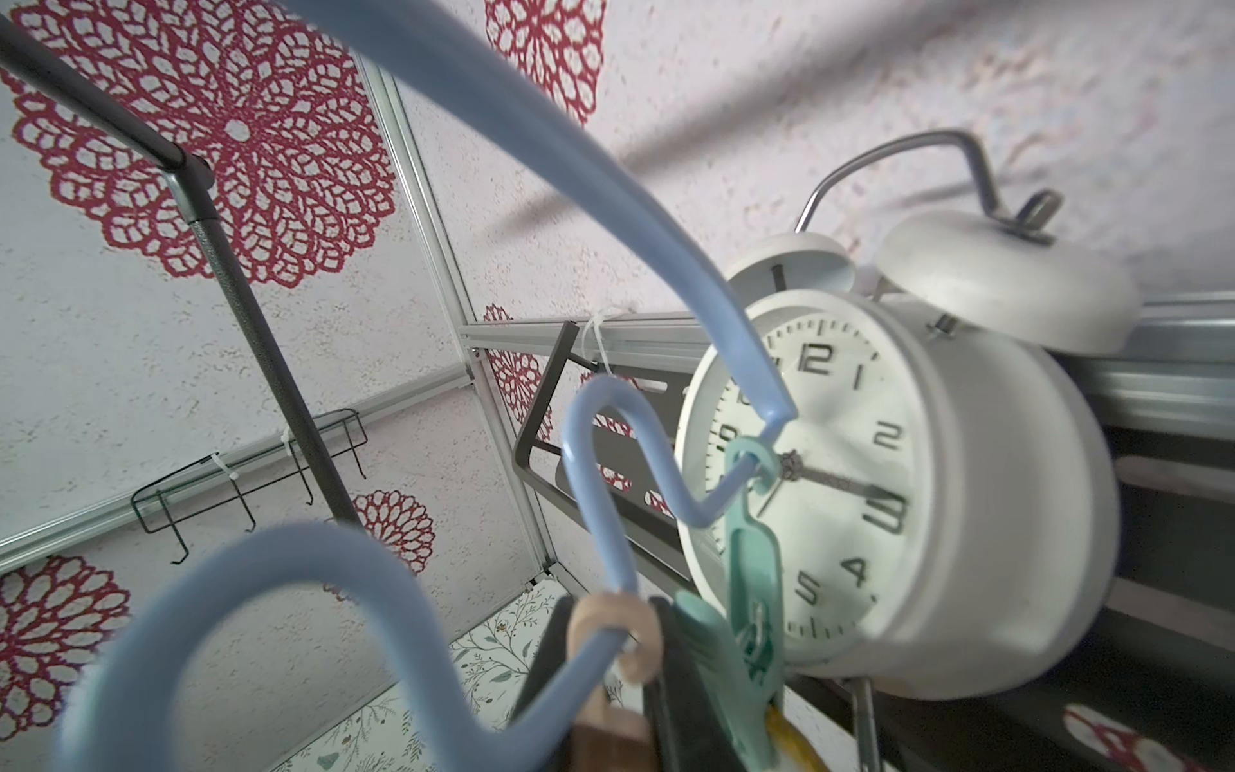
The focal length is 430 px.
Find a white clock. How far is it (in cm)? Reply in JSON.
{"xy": [941, 507], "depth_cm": 8.7}
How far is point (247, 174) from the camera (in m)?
0.57
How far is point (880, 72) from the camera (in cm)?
16.2
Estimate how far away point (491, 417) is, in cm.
76.3
